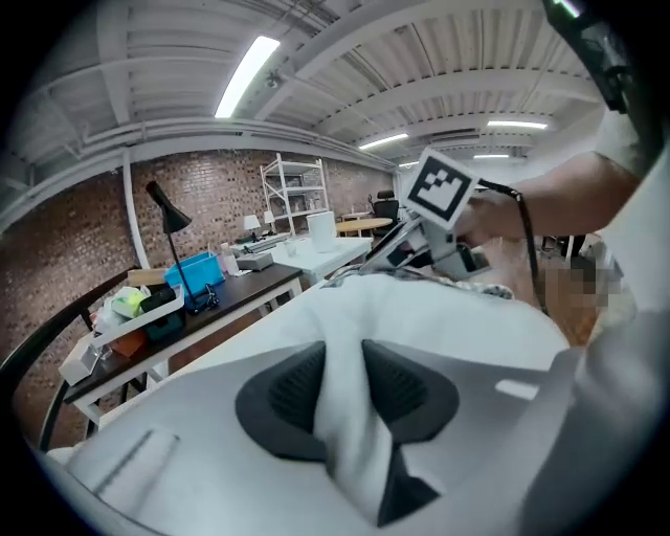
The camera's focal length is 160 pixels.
Roughly how far is the surface at column 308, row 174 from the surface at column 216, row 244 in the actual scene? -> ~2.43m
How far back from the lens is the surface at column 246, row 204? -> ~2.41m
Depth reading at the surface at column 225, row 225? -> ~2.20m
is the surface at column 293, row 187 nearer to camera compared to the surface at column 433, row 255
Yes or no? -> no
Between the surface at column 308, row 174 and the surface at column 288, row 215, which is at greater depth? -> the surface at column 308, row 174
